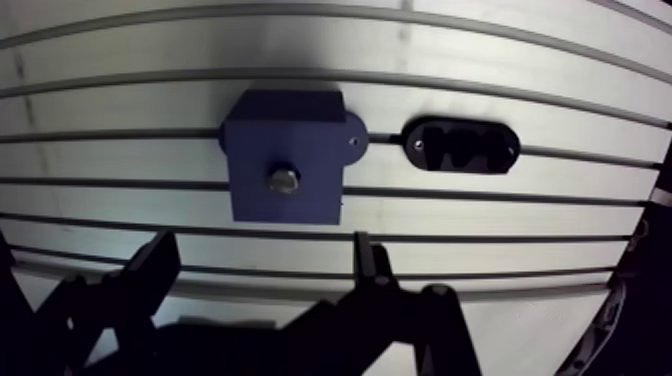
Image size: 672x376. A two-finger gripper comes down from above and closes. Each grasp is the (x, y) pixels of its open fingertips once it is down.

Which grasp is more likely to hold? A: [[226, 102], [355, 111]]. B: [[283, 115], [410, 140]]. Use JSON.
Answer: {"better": "A", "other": "finger_hits_object"}

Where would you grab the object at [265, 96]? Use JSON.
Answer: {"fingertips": [[224, 159], [353, 162]]}

